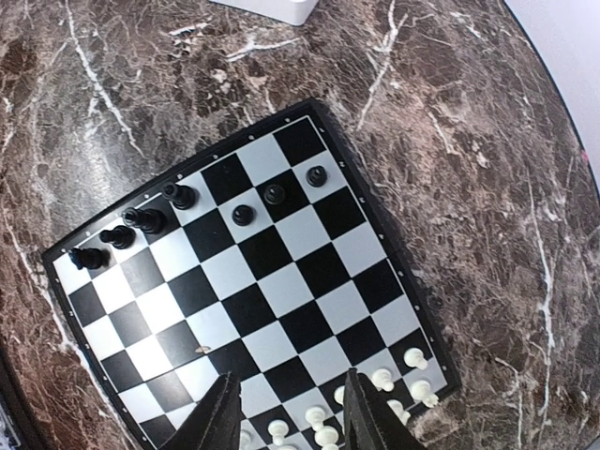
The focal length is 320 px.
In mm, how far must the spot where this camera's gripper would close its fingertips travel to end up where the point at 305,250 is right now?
148

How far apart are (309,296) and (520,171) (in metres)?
0.246

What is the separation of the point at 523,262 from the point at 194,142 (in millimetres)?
328

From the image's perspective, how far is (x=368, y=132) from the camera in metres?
0.263

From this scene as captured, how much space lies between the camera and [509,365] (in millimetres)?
251

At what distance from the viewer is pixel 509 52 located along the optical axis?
27.6cm

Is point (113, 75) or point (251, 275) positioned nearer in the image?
point (251, 275)

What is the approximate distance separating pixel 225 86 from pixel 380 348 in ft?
0.836

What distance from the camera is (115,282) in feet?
0.757

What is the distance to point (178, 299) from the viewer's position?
231 millimetres

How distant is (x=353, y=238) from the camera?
23.9cm

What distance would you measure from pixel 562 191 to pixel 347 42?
0.921 feet

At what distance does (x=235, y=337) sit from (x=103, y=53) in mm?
306

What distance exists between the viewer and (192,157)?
0.242 meters

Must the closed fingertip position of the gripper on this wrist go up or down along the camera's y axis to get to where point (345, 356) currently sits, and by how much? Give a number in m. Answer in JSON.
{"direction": "down", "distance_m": 0.049}

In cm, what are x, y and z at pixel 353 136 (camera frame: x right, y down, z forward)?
(5.3, -7.5, 26.2)

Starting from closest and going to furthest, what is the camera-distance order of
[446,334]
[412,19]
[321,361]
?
[321,361], [446,334], [412,19]

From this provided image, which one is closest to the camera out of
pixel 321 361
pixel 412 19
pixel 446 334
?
pixel 321 361

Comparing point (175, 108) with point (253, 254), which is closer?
point (253, 254)

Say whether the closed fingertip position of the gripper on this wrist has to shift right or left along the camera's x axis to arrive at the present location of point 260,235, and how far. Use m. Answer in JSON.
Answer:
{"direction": "left", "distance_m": 0.023}

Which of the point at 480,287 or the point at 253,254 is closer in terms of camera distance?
the point at 253,254

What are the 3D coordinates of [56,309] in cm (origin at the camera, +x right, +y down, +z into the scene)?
(-22.3, 8.0, 24.3)

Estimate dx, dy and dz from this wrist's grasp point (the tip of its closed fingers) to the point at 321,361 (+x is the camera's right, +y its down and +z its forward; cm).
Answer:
(2.3, 5.2, 13.8)

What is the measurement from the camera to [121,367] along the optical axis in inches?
8.88

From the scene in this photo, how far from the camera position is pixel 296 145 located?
24.3cm

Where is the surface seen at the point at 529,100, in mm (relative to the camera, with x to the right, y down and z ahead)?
(266, -139, 272)

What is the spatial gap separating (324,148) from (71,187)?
233 mm
